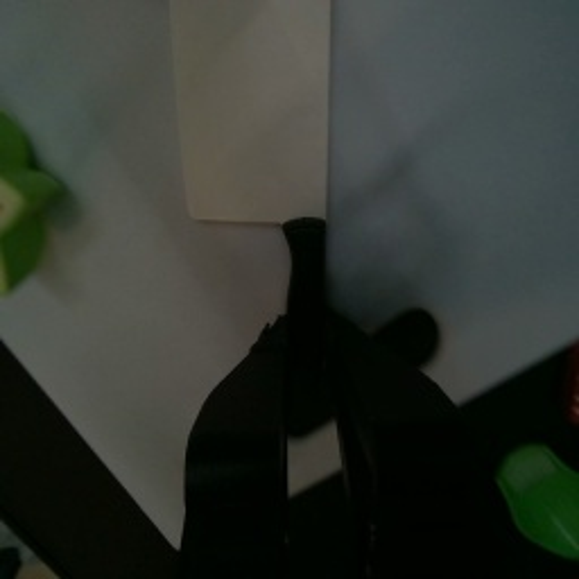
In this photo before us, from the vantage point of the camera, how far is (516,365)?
0.15 metres

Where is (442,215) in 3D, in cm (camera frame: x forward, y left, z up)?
(13.0, -5.5, 2.0)

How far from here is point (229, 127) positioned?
0.12 metres

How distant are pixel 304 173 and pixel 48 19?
0.10 meters

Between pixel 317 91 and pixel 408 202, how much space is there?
0.144 ft

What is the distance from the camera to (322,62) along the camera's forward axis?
0.12 meters

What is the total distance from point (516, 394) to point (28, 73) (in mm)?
213

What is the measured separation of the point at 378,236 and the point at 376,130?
0.03m

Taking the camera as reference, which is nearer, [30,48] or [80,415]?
[30,48]

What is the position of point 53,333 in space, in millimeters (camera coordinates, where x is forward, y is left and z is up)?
(160, 108, -16)

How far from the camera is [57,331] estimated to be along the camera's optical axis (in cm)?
15.9

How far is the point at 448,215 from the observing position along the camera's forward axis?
130 millimetres

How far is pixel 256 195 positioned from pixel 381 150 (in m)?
0.05

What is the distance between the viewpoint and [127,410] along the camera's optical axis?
0.560ft

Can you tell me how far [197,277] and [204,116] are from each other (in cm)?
4.7

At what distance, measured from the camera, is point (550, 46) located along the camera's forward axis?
0.11m

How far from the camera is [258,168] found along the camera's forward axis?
12.7 cm

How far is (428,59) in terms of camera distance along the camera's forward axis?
11.5 cm

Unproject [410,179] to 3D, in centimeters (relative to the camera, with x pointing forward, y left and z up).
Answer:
(12.7, -4.3, 2.9)

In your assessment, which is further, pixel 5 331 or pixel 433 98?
pixel 5 331

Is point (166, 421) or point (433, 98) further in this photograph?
point (166, 421)
